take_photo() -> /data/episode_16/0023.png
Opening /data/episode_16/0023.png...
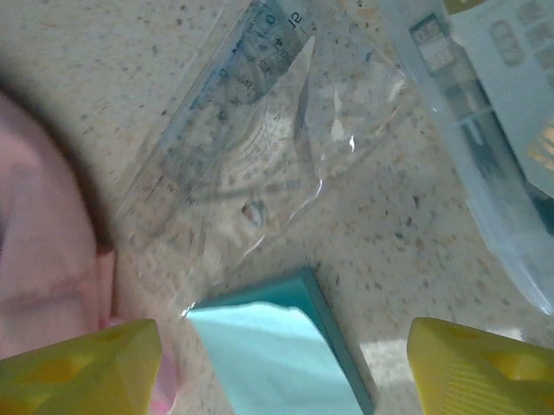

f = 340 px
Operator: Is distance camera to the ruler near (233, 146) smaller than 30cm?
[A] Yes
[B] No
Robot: [A]
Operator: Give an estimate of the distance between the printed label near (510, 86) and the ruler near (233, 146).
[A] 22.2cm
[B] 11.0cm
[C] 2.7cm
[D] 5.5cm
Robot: [B]
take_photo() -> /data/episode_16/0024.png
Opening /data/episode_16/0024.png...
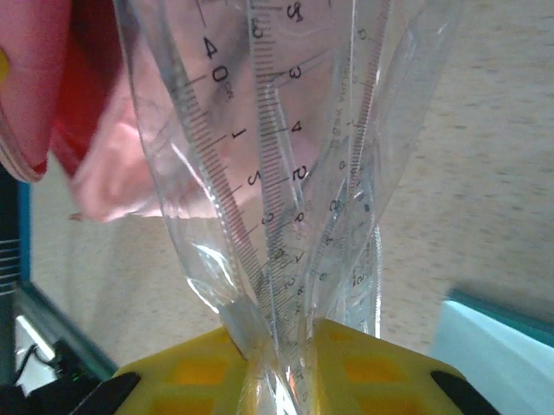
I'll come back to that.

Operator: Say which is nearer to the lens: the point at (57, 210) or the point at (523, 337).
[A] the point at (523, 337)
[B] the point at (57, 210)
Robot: [A]
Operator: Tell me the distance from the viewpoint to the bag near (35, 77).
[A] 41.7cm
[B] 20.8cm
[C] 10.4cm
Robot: [B]
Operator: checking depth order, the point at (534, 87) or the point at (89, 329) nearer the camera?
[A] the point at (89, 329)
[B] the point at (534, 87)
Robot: [B]
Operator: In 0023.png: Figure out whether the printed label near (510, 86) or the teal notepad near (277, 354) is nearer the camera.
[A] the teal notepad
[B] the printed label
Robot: [B]
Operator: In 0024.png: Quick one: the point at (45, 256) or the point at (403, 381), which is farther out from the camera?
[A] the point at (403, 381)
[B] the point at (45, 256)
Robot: [B]
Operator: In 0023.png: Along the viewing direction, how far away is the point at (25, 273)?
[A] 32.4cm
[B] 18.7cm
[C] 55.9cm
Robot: [B]
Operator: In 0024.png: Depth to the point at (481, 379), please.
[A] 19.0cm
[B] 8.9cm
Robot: [A]
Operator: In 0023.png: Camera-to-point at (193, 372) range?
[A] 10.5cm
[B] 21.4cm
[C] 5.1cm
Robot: [B]
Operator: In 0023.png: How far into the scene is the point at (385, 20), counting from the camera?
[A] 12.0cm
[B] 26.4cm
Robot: [A]
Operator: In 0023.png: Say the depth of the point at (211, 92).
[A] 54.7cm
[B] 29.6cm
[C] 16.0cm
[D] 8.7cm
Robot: [C]
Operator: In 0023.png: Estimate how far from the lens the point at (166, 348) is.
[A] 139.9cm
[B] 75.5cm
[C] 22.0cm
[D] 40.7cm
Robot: [C]
